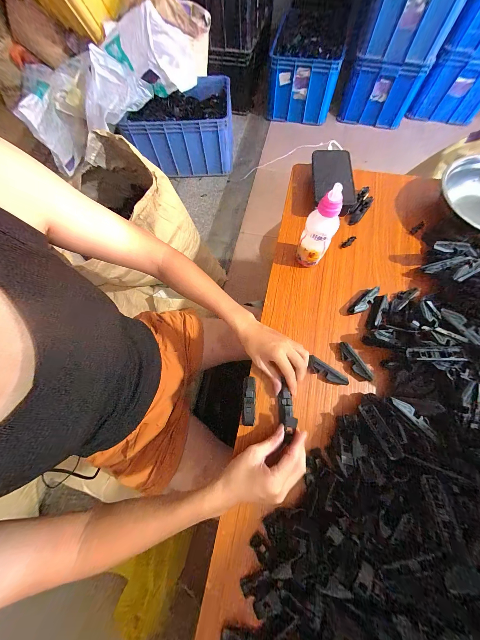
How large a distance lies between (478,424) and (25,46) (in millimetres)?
2924

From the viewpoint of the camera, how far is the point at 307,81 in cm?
142.8

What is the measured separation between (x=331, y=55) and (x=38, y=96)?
1740 millimetres

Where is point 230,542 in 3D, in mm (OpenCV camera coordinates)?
(-13, 304, 303)

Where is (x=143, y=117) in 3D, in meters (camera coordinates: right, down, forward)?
(-0.574, -1.205, 1.317)

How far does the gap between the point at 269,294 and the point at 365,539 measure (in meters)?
0.364

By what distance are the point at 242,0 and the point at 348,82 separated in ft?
2.723

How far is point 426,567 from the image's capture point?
0.237 meters

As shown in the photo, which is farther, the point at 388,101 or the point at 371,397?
the point at 388,101

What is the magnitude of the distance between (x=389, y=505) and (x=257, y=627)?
216 millimetres

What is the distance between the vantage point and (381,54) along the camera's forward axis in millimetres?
1280

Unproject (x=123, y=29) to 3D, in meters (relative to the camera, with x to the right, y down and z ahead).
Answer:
(-0.537, -1.336, 1.018)

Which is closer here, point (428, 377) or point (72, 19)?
point (428, 377)

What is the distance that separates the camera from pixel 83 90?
1158 millimetres

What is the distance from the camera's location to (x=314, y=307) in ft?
1.371

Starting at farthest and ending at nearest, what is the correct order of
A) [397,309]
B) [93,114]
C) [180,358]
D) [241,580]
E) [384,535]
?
[93,114], [180,358], [397,309], [241,580], [384,535]

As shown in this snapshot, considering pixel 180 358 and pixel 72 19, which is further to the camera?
pixel 72 19

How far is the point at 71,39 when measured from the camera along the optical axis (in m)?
1.452

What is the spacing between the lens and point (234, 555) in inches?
11.81

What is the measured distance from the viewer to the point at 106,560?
0.256 metres

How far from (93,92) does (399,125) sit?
201.5cm

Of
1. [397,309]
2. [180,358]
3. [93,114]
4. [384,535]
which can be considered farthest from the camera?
[93,114]

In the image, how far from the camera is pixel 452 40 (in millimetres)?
1169
